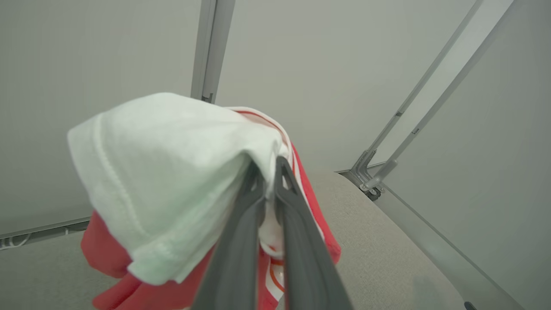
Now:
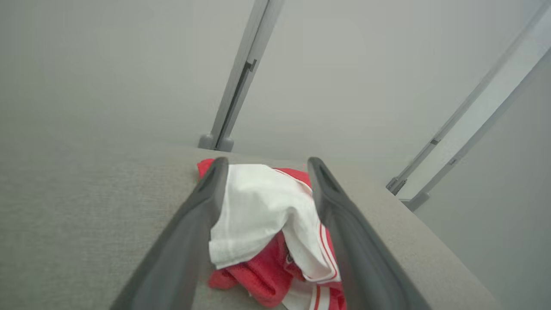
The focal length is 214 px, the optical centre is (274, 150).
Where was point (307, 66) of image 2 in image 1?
[263, 85]
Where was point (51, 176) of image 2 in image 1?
out of view
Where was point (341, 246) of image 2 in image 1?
on the gripper
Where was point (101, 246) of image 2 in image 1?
out of view
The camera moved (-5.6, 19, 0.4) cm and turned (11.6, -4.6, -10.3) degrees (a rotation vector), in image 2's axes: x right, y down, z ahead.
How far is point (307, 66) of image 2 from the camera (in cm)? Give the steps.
Match in image 1: (263, 85)
Lens distortion: small
With the camera's turn undone = (263, 85) rotated by (-11.6, 4.6, 10.3) degrees = (288, 131)
Disparity in y = 131 - 66 = 65 px
Pixels from centre = 131 - 150 = -19 px
Depth = (focal length * move down - pixels from centre * move ahead) / disparity = (214 * 19 - (-19) * 0.4) / 65 = (4066 - (-7.6)) / 65 = 4073.6 / 65 = 62.7 cm
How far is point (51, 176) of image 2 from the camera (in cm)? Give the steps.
Match in image 1: out of view, so can't triangulate
Depth by eye ~ 22.0 cm
